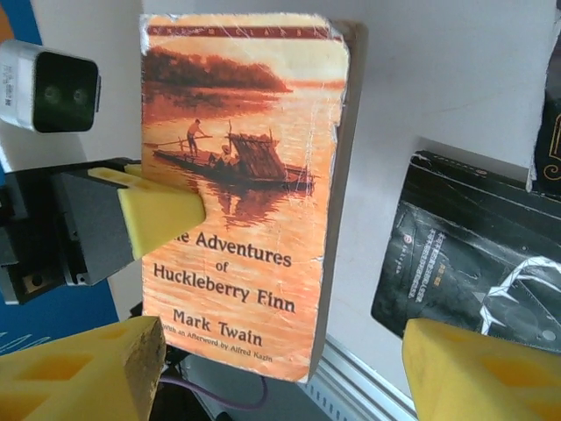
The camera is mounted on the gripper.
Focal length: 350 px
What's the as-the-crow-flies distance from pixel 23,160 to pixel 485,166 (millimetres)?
Around 265 millimetres, point to point.

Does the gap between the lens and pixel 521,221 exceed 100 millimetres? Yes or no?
yes

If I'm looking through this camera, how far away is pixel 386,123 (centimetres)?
24 centimetres.

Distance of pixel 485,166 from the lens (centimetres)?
Around 20 centimetres.

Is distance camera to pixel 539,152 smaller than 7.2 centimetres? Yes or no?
no

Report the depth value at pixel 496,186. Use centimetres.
The camera is 19 centimetres from pixel 496,186.

